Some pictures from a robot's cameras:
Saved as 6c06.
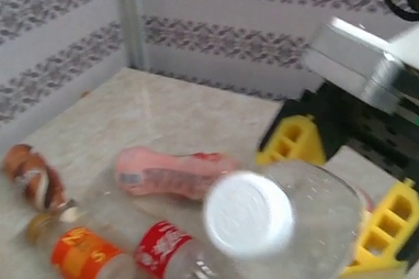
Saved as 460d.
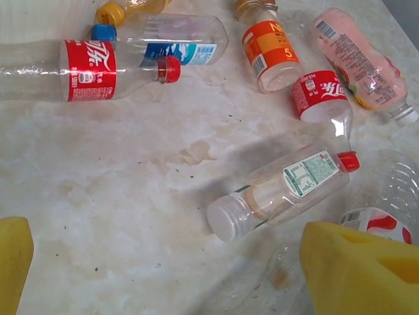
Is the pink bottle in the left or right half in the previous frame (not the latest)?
left
